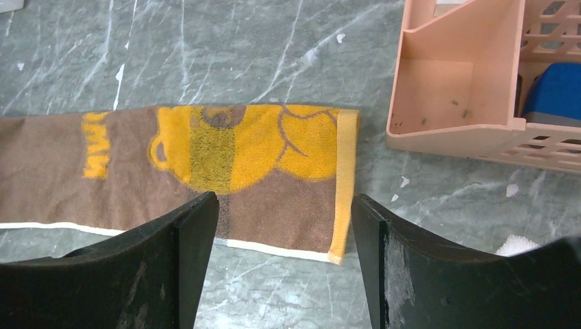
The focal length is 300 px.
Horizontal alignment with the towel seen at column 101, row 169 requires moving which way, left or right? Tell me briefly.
The towel seen at column 101, row 169 is positioned to the gripper's left.
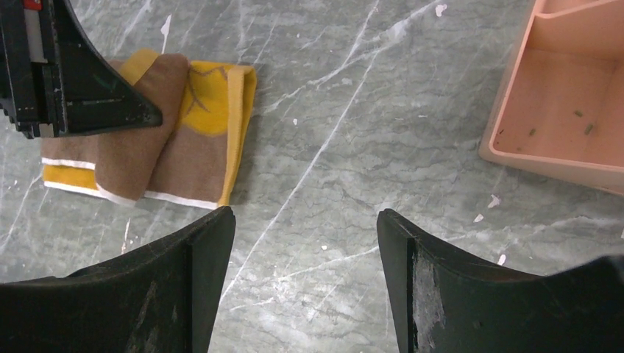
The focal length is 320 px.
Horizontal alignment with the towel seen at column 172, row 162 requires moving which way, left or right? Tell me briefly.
The towel seen at column 172, row 162 is positioned to the gripper's left.
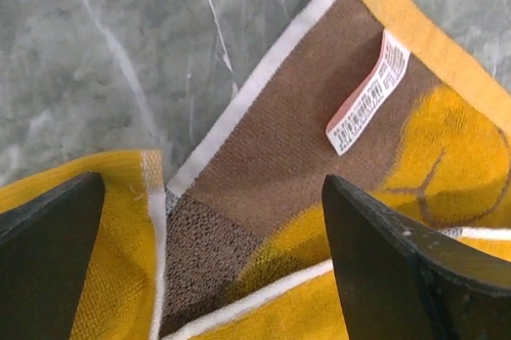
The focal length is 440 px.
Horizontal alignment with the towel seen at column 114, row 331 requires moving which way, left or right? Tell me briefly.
The towel seen at column 114, row 331 is positioned to the gripper's left.
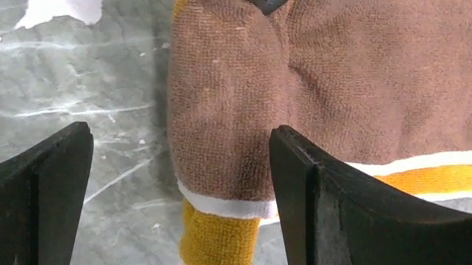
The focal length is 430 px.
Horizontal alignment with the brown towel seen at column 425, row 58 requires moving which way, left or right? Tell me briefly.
The brown towel seen at column 425, row 58 is positioned to the gripper's right.
